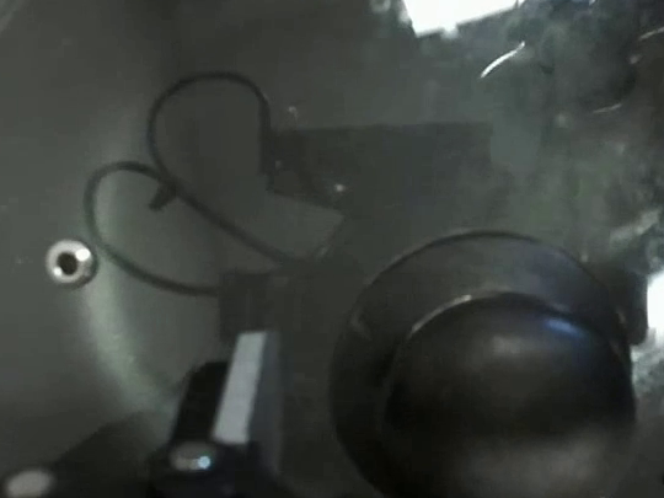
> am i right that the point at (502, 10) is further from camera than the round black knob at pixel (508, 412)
yes
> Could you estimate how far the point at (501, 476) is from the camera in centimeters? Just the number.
14.8
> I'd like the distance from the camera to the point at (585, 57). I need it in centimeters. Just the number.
17.7
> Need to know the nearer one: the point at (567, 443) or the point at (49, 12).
point at (567, 443)
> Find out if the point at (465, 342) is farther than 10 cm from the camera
yes
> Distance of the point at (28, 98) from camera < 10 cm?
no
